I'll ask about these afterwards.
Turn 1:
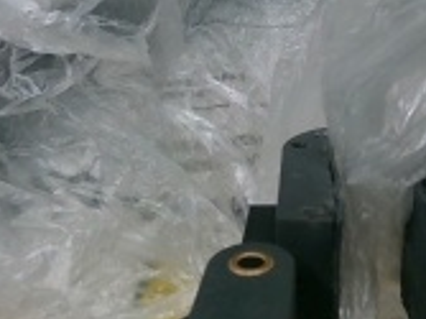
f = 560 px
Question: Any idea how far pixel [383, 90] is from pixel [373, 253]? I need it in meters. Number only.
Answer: 0.027

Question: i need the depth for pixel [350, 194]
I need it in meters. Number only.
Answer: 0.086

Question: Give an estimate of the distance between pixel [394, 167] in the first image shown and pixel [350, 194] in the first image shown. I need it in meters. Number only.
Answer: 0.008

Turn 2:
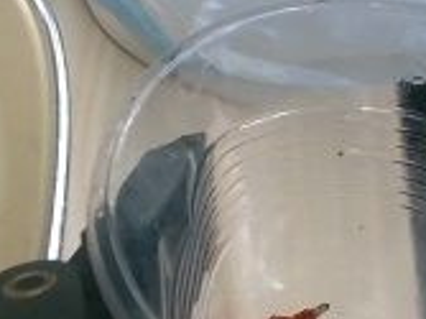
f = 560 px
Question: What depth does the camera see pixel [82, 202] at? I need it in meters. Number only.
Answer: 0.300

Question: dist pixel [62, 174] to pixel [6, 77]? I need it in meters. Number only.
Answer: 0.033

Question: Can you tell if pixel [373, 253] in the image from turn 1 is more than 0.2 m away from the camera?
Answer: no

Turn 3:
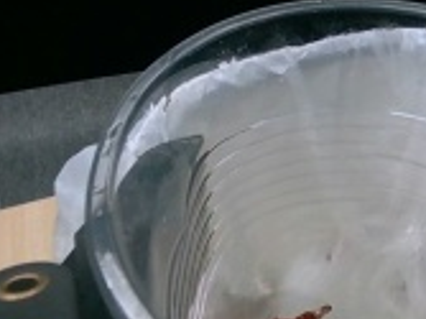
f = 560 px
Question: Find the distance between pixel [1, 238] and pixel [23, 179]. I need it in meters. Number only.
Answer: 0.905

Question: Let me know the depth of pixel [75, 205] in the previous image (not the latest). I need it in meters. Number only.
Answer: 0.297

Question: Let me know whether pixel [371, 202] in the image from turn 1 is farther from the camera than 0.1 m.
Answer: no

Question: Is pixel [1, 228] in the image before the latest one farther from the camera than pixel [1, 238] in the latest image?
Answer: no

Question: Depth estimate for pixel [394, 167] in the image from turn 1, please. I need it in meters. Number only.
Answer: 0.084

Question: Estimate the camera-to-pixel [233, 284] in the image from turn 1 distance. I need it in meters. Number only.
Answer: 0.068

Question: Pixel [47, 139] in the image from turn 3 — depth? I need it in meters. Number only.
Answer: 1.465

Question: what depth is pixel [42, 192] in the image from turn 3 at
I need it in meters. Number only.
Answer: 1.357

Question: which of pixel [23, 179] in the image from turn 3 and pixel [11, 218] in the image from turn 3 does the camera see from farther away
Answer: pixel [23, 179] in the image from turn 3

